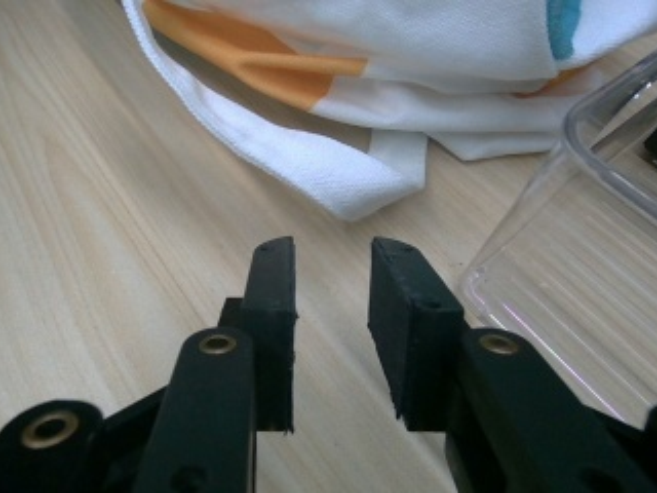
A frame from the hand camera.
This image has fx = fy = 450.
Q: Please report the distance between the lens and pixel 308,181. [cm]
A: Somewhere near 13.7 cm.
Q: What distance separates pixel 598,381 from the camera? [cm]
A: About 14.5 cm from the camera.
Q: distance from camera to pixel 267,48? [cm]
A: 15.6 cm from the camera.
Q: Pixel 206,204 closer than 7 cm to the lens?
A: No
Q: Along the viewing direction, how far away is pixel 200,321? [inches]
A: About 5.8 in from the camera.
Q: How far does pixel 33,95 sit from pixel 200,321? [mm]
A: My estimate is 140 mm.
